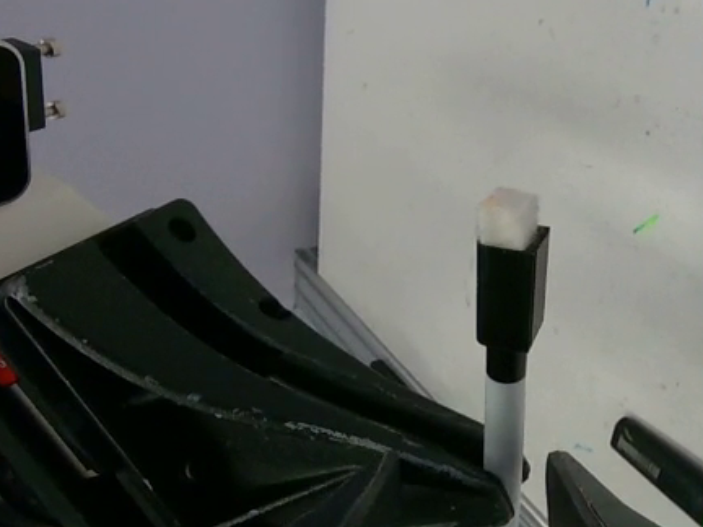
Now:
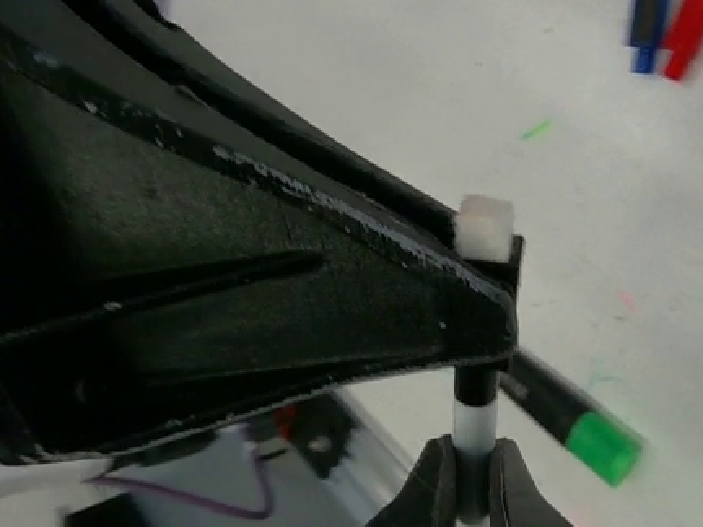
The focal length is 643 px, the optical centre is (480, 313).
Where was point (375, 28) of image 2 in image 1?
[492, 140]
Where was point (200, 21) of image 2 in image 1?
[346, 142]
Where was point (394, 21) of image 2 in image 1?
[509, 133]
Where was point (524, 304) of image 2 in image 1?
[651, 386]
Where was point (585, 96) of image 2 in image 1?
[688, 191]
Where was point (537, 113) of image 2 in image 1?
[646, 208]
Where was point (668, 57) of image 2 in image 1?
out of view
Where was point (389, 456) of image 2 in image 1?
out of view
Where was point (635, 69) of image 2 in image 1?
out of view
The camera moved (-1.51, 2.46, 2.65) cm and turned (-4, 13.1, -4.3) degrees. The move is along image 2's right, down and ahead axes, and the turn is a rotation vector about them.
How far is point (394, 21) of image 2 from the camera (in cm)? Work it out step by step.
In image 1: (509, 133)
Lens distortion: small
Without the rotation = (509, 133) rotated by (4, -13.1, 4.3) degrees = (375, 78)
Disparity in y = 78 − 21 = 57 px
Pixels from centre = 78 − 313 = -235 px
Depth = (focal length × move down − pixels from centre × move ahead) / disparity = (643 × 2.46 − (-235) × 2.65) / 57 = (1581.78 − (-622.75)) / 57 = 2204.53 / 57 = 38.7 cm
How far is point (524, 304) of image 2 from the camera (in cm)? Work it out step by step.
In image 1: (651, 386)
Lens distortion: small
Without the rotation = (651, 386) rotated by (4, -13.1, 4.3) degrees = (496, 346)
Disparity in y = 346 − 304 = 42 px
Pixels from centre = 346 − 313 = 33 px
Depth = (focal length × move down − pixels from centre × move ahead) / disparity = (643 × 2.46 − 33 × 2.65) / 42 = (1581.78 − 87.45) / 42 = 1494.33 / 42 = 35.6 cm
